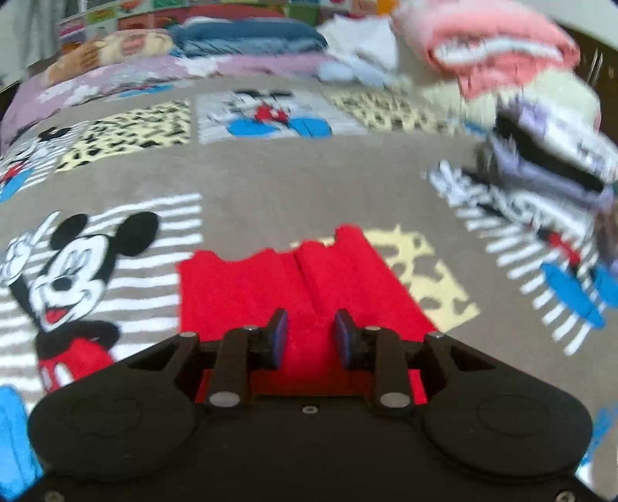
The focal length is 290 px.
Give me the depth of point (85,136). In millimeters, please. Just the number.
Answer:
443
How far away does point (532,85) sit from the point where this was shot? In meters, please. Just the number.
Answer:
0.527
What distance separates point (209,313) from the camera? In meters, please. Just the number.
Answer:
0.176
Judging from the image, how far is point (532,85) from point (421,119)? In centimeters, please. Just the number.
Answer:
39.3
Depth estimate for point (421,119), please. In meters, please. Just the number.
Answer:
0.599
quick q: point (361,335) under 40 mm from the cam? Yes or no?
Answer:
no
